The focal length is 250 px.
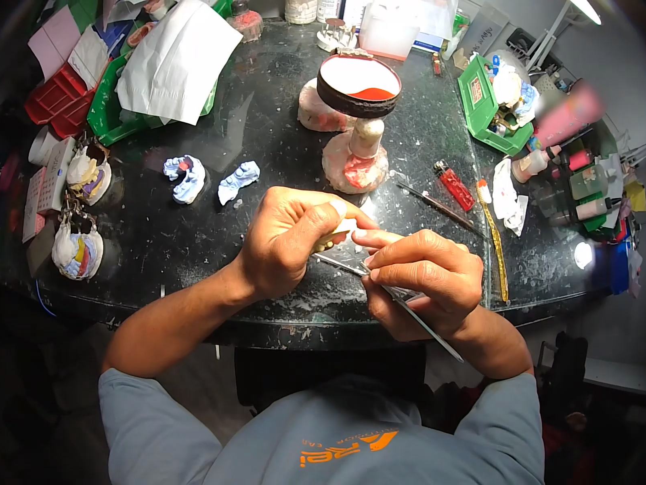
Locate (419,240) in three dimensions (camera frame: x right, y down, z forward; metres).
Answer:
(0.068, -0.002, 0.166)

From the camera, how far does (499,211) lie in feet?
1.05

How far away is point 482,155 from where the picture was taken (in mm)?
346

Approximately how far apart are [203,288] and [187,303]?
2.3 centimetres

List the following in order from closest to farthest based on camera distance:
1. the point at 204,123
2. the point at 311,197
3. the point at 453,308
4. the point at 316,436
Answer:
the point at 453,308, the point at 311,197, the point at 316,436, the point at 204,123

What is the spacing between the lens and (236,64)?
327 millimetres

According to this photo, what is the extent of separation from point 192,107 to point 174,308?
0.728 feet

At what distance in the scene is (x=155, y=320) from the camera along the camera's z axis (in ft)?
0.64

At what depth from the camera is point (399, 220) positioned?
12.24 inches

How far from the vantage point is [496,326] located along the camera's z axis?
0.23m

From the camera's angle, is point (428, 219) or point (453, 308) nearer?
point (453, 308)

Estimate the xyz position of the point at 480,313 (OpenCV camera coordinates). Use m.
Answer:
(0.177, 0.077, 0.228)

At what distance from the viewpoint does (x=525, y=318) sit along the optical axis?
30.9 cm

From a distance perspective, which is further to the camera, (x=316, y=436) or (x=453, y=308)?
(x=316, y=436)

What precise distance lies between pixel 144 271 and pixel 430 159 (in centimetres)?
43.5

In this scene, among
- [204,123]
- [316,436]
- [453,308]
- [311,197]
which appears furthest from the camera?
[204,123]

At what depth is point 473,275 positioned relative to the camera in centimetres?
16.0

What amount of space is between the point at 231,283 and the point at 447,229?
0.28 m

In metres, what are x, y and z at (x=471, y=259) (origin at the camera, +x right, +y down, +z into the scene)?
(0.114, 0.012, 0.165)

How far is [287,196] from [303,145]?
0.16 meters

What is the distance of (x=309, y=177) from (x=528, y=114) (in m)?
0.39

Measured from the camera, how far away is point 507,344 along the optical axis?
0.23m
